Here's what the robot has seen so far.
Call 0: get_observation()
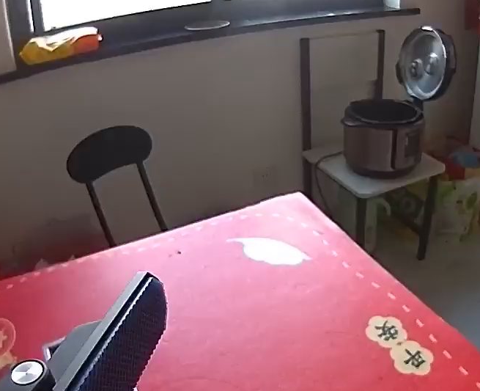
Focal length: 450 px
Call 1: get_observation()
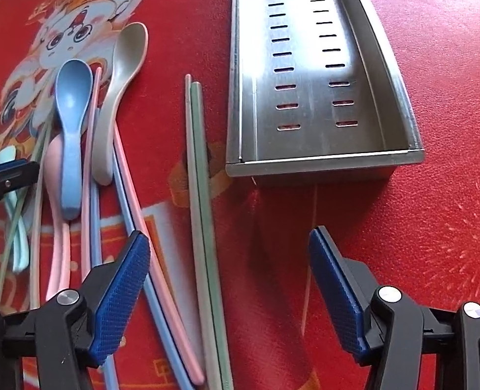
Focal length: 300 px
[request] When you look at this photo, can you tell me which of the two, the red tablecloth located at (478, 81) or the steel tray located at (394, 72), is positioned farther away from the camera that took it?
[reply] The red tablecloth
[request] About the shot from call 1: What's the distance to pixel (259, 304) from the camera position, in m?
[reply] About 0.16 meters
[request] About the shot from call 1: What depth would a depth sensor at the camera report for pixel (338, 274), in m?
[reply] About 0.09 meters
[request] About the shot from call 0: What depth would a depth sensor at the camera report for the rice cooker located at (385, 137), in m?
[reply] About 1.35 meters
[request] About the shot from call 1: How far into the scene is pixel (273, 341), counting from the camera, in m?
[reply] About 0.15 meters
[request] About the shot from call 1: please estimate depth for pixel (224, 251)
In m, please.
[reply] About 0.17 meters
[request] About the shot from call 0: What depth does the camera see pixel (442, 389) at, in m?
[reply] About 0.45 meters
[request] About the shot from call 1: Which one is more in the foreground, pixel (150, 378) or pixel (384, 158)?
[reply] Pixel (384, 158)
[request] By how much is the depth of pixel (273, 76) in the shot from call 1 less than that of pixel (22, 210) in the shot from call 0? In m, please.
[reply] 1.17 meters
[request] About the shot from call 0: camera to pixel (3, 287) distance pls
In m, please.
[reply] About 0.70 meters
